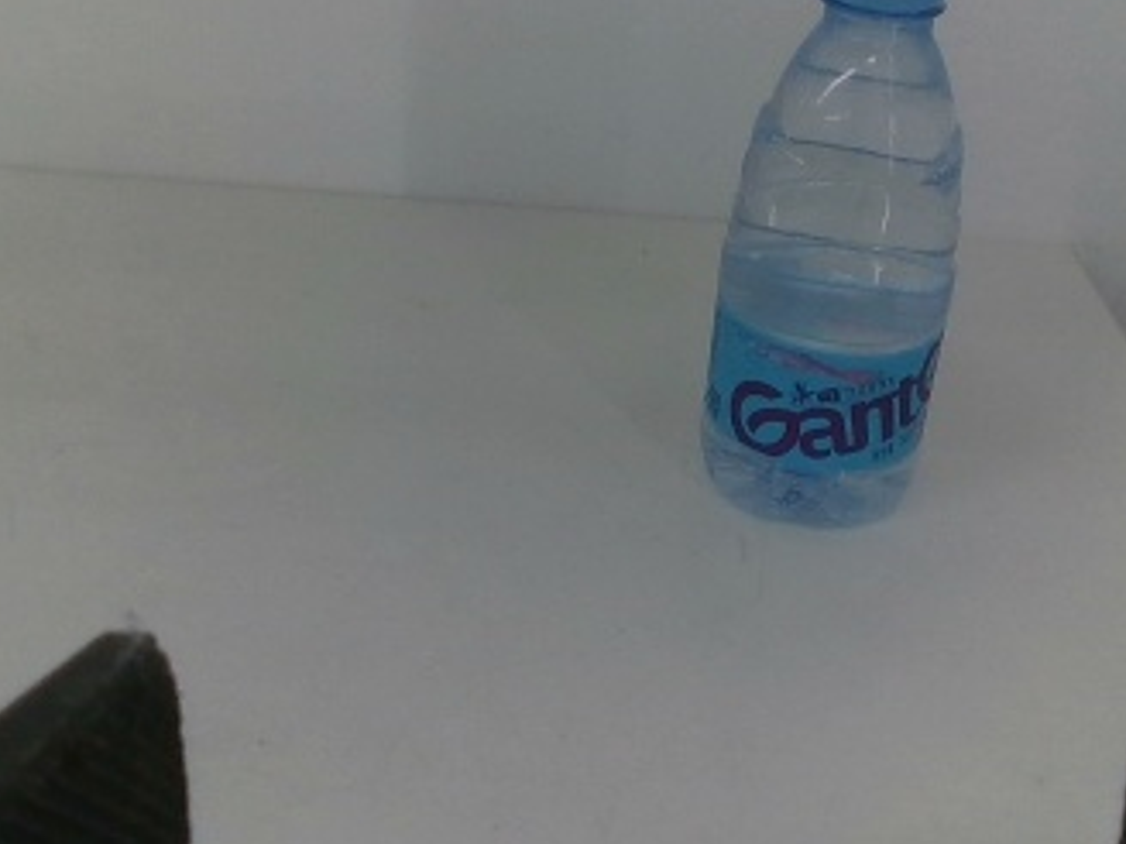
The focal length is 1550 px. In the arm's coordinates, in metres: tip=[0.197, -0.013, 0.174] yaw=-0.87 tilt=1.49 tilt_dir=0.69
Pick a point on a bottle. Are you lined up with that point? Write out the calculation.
Bottle: pixel (839, 248)
Where the gripper would land if lowered vertically: below the picture
Offset right in the picture ≈ 0.067 m
Offset up in the picture ≈ 0.285 m
Picture right, in the arm's axes = (cos(yaw), sin(yaw)) = (cos(-0.87), sin(-0.87)) = (0.645, -0.764)
Picture up, in the arm's axes = (-sin(yaw), cos(yaw)) = (0.764, 0.645)
Move = offset right × picture right + offset up × picture up = 0.067 × (0.645, -0.764) + 0.285 × (0.764, 0.645) = (0.261, 0.133) m
New position = tip + move = (0.197, -0.013) + (0.261, 0.133) = (0.458, 0.120) m
Distance to move = √(0.261² + 0.133²) = 0.293 m
Lined up (within 0.02 m)? 0.293 ≥ 0.02, so no
